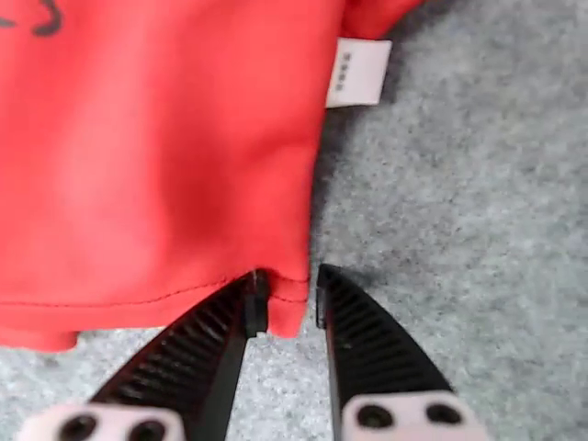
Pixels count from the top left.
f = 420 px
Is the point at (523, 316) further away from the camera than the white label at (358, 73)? Yes.
